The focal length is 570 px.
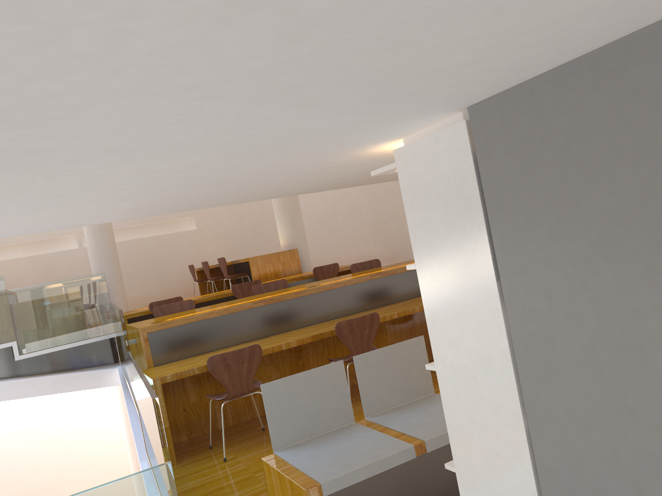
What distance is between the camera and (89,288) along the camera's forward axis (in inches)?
279

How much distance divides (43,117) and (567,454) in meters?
1.34

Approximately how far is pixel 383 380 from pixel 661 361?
2.01 m

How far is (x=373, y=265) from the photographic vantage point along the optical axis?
6.31m

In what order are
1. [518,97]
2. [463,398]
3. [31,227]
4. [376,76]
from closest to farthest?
[376,76] → [518,97] → [463,398] → [31,227]

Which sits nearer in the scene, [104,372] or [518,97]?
[518,97]

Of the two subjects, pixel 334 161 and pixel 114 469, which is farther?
pixel 114 469

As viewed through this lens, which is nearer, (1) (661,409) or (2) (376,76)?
(2) (376,76)

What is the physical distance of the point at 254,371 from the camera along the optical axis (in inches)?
154

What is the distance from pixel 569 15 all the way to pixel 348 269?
7.04 metres

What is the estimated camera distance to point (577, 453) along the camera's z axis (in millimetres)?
1362

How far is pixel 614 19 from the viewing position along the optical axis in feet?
3.17

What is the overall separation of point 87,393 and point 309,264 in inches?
195

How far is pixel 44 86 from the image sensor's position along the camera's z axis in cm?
77

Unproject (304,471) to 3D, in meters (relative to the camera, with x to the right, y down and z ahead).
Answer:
(-0.11, 0.95, 2.44)

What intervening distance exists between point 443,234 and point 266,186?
0.92 metres

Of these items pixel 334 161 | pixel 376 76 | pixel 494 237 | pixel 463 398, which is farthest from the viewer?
pixel 334 161

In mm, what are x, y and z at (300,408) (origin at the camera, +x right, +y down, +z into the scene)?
(-151, 791, 2821)

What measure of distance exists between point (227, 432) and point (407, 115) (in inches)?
140

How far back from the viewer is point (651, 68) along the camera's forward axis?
1051mm

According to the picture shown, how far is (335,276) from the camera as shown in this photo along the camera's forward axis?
297 inches

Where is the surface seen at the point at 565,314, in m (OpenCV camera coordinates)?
(0.54, 0.15, 1.32)

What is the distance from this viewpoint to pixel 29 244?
33.8 ft
